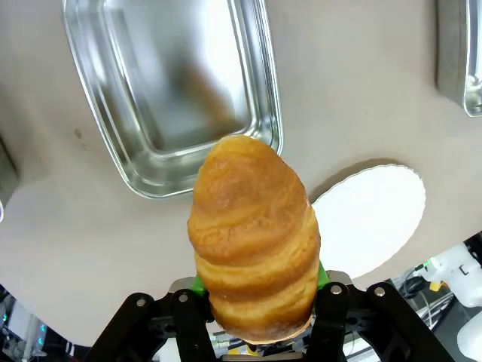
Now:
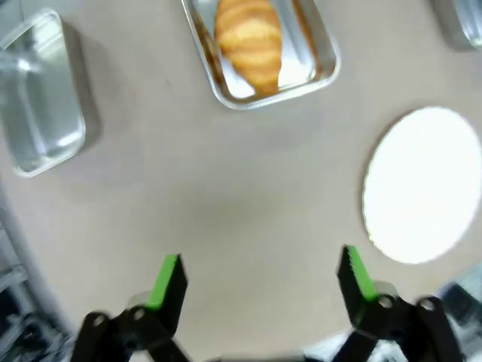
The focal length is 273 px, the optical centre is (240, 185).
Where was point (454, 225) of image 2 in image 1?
[378, 256]
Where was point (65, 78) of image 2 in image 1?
out of view
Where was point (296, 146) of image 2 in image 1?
hidden
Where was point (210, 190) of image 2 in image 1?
[135, 233]
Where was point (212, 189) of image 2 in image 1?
[137, 233]
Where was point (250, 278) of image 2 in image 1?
hidden
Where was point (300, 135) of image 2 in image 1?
hidden
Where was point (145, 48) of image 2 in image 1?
[47, 90]
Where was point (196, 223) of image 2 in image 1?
[125, 256]
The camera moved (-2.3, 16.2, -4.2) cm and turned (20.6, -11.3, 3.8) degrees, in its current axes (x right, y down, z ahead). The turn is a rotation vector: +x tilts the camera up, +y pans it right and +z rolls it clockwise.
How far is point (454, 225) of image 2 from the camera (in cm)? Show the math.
Same point in image 1: (378, 256)
Lens distortion: too large to triangulate
Depth ~ 32.7 cm
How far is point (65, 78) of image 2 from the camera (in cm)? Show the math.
Same point in image 1: out of view, so can't triangulate
Depth ~ 27.8 cm
